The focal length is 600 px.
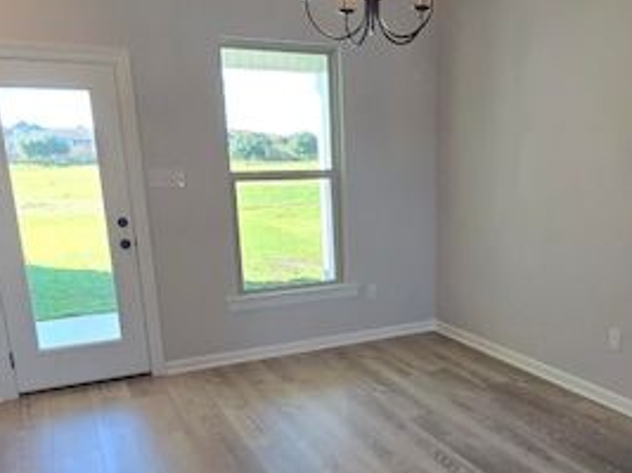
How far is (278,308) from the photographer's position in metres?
4.44

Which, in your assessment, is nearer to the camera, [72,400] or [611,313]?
[611,313]

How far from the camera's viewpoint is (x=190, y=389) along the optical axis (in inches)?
152

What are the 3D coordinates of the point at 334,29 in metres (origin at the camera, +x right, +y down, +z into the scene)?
(0.19, -1.38, 4.41)

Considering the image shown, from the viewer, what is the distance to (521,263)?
12.8 feet

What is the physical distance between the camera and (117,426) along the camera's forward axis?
3339 millimetres

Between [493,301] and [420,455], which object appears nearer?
[420,455]

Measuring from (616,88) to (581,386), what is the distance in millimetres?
1713

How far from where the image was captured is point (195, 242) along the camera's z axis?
4198mm

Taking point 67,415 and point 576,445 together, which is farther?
point 67,415

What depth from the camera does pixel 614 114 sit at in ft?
10.4

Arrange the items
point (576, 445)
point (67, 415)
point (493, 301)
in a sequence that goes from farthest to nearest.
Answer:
point (493, 301) > point (67, 415) > point (576, 445)

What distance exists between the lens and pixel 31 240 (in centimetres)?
389

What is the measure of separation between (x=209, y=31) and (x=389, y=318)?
94.1 inches

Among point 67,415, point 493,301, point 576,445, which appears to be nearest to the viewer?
point 576,445

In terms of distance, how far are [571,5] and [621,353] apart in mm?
1985

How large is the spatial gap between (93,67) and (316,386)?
231cm

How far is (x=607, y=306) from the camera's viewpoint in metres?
3.22

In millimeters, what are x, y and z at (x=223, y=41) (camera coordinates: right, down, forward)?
(-535, -1203, 4189)

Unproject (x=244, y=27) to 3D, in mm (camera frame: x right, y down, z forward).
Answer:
(-401, -1302, 4207)

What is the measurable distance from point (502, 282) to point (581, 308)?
29.3 inches

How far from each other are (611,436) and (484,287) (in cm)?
165

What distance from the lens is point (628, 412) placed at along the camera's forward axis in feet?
9.95
